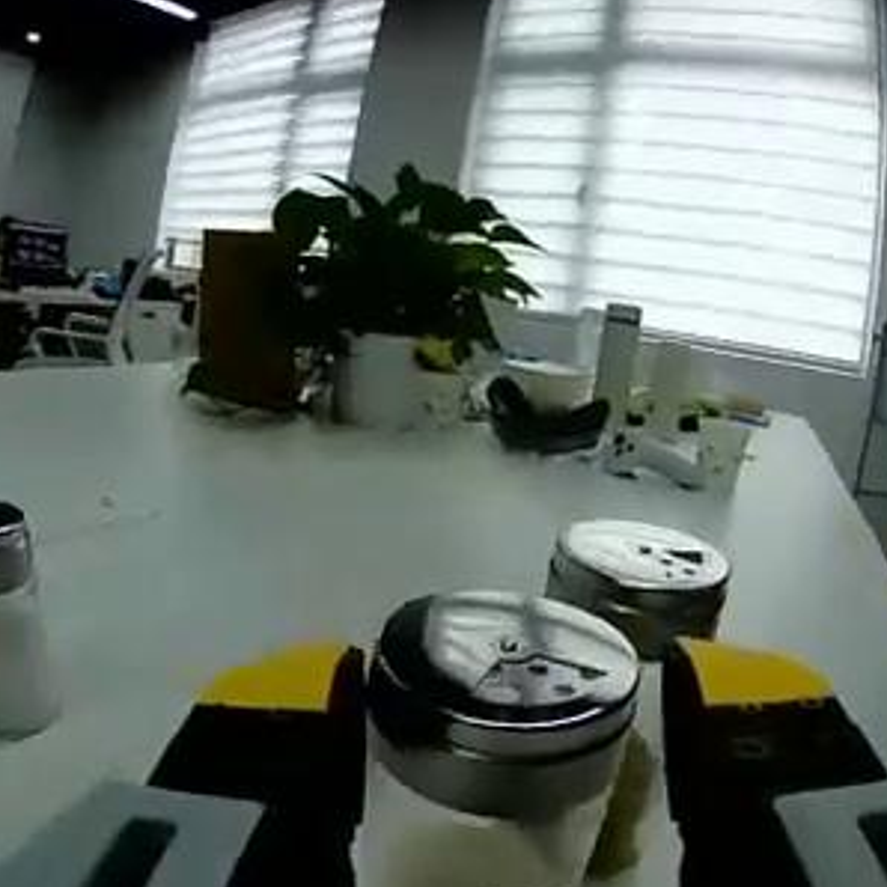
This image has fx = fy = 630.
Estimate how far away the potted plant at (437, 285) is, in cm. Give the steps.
Real size ≈ 29.8 cm
Endpoints: (300, 316), (512, 269)
Size in pixels = √((512 - 300)² + (316 - 269)²) = 217 px
Distance from the camera = focal length × real size / size in pixels = 630 × 29.8 / 217 = 86.5 cm
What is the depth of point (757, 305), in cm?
217.5
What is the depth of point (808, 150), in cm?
206.2
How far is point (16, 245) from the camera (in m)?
2.24
